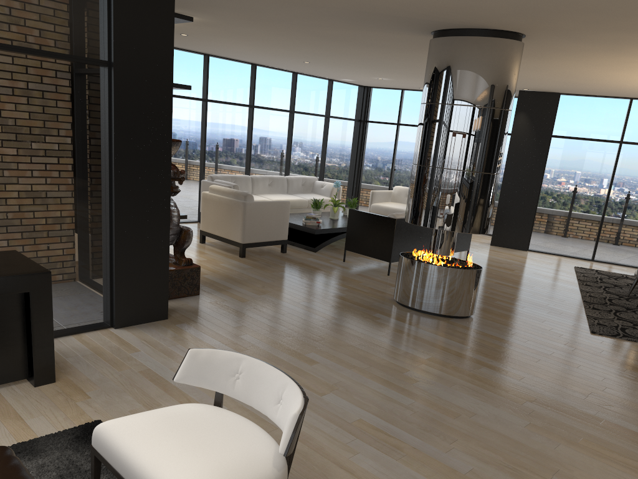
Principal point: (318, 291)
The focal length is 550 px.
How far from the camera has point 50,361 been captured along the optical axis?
348 centimetres

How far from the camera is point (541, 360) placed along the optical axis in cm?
478

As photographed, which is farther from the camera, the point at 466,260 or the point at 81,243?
the point at 466,260

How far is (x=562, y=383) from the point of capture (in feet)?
14.2

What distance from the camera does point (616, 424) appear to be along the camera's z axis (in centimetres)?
375

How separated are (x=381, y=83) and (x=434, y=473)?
927 centimetres

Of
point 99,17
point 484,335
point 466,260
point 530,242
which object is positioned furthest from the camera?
point 530,242

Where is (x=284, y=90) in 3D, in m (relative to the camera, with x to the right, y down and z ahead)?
(-0.64, -3.75, 10.24)

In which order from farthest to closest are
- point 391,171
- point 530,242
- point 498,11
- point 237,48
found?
point 391,171 > point 530,242 > point 237,48 > point 498,11

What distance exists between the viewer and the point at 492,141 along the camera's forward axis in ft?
17.0

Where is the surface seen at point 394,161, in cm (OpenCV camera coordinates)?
(164, -283, 1189)

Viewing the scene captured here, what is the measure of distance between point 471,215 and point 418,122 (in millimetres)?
1089

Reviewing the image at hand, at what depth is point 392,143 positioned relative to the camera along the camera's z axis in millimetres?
11819

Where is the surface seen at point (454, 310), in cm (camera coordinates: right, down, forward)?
(139, 18, 564)

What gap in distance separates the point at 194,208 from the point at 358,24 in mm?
5042

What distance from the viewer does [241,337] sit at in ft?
15.1

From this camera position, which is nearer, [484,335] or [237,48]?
[484,335]

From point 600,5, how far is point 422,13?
1.38 m

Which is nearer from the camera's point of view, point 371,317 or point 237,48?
point 371,317

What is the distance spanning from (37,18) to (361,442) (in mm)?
3428

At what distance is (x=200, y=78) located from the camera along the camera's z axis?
352 inches

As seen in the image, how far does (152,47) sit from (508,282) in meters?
5.39

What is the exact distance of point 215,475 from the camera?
2.04 m
